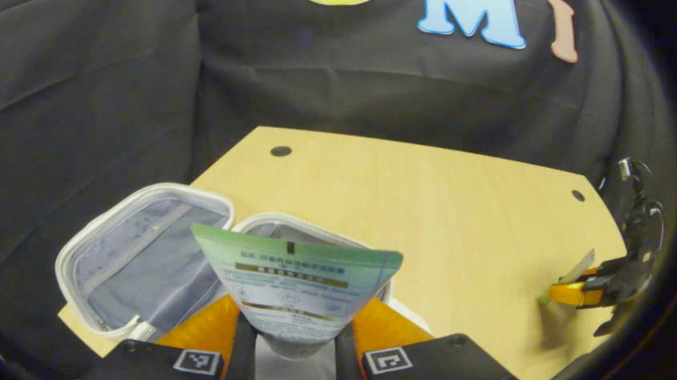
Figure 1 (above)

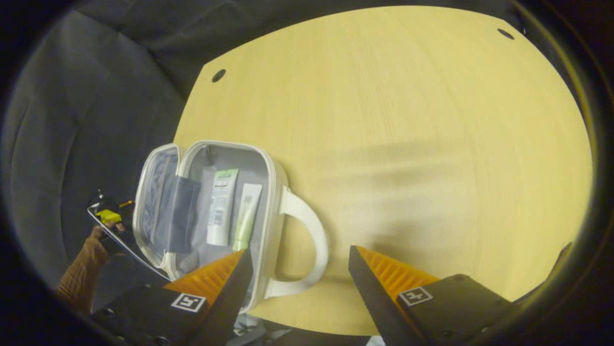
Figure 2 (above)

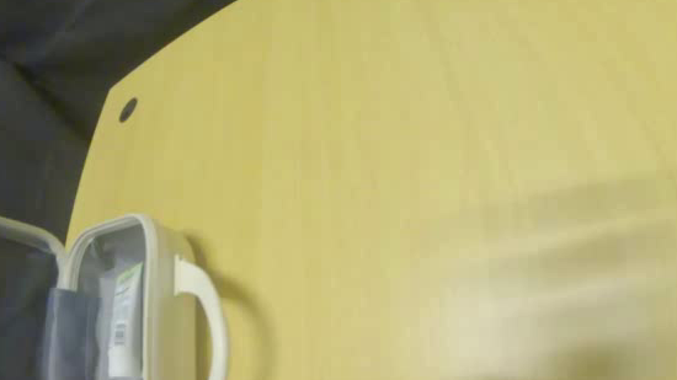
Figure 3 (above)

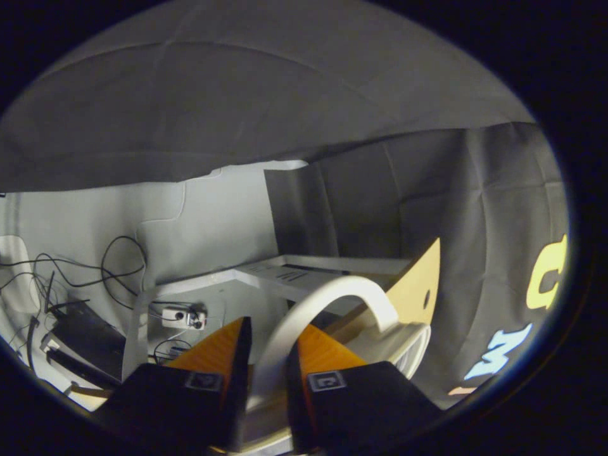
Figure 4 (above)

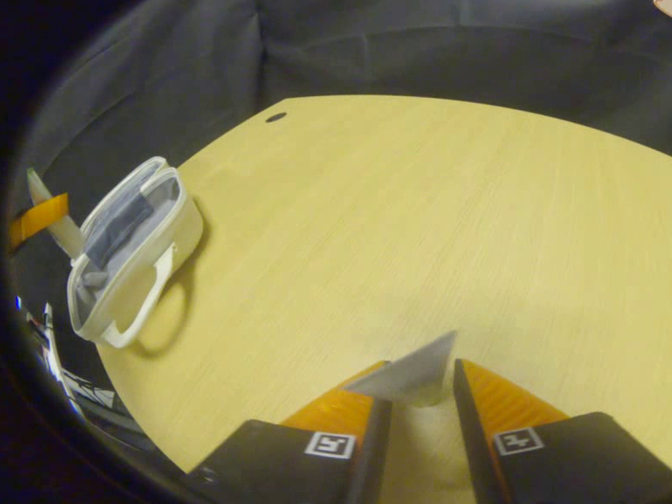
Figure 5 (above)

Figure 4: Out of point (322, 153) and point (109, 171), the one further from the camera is point (322, 153).
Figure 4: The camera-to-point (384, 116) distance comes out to 22.5 inches.
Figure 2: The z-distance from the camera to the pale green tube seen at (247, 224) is 11.2 inches.
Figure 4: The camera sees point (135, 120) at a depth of 11.5 inches.
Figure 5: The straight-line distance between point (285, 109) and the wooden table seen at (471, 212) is 25.1 inches.
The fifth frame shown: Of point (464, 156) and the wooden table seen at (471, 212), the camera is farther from point (464, 156).
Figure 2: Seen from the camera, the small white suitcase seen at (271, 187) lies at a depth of 9.1 inches.
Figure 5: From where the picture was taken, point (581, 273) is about 5.6 inches away.
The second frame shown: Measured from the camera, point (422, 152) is 8.9 inches away.
